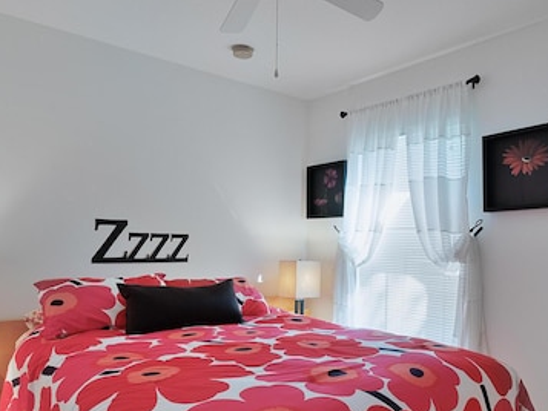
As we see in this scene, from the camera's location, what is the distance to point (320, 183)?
412 cm

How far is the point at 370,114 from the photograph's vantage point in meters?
3.64

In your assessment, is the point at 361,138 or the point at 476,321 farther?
the point at 361,138

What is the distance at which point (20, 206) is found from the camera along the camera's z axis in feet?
9.49

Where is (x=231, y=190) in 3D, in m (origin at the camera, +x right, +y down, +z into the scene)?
(-0.34, -0.11, 3.80)

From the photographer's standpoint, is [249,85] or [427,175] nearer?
[427,175]

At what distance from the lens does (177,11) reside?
2801 millimetres

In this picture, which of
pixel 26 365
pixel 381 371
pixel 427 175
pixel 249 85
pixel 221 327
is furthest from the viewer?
pixel 249 85

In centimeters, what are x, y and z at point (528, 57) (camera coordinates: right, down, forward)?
(154, -88, 277)

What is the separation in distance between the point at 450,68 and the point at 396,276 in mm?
1510

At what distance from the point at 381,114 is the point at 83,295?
7.98 ft

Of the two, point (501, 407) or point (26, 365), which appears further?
point (26, 365)

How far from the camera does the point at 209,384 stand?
4.85 feet

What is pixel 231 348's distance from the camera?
2015 mm

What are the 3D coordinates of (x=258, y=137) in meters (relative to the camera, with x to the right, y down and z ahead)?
(-0.12, -0.57, 4.00)

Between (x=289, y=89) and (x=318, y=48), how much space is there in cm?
87

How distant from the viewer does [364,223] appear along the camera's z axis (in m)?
3.60

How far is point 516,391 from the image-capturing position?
1757 millimetres

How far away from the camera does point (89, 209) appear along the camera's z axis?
123 inches

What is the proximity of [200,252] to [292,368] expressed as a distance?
6.66 feet

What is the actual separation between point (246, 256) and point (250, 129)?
107 centimetres

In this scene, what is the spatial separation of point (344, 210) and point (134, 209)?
5.36 feet

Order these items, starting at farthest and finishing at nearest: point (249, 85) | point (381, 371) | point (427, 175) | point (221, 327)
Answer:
point (249, 85), point (427, 175), point (221, 327), point (381, 371)
